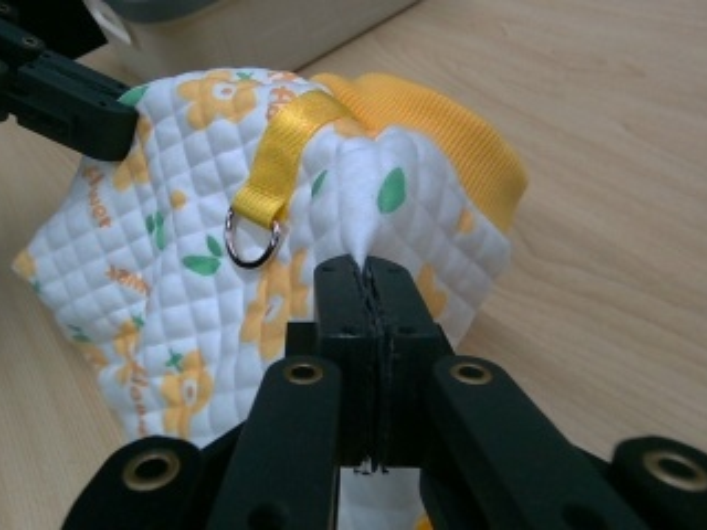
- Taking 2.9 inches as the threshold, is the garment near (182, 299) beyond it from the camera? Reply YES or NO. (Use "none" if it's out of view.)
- YES.
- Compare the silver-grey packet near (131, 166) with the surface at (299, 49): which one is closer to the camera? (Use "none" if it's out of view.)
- none
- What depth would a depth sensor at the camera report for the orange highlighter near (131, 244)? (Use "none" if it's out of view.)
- none
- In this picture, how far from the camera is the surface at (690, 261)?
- 8.6 inches.
